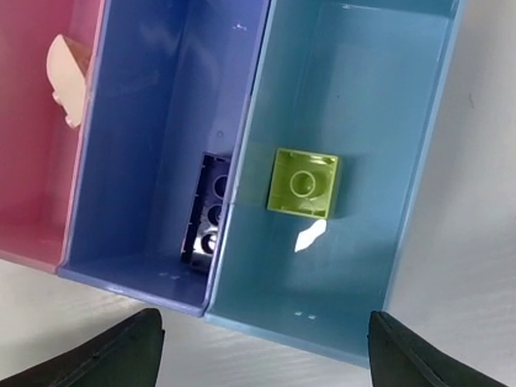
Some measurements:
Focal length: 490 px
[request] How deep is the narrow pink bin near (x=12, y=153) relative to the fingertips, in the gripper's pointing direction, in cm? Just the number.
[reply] 13.8
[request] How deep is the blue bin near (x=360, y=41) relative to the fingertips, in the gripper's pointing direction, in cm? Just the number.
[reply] 16.9
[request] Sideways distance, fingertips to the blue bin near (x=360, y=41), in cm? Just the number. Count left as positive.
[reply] -4.6
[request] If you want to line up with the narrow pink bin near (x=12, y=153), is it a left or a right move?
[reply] left
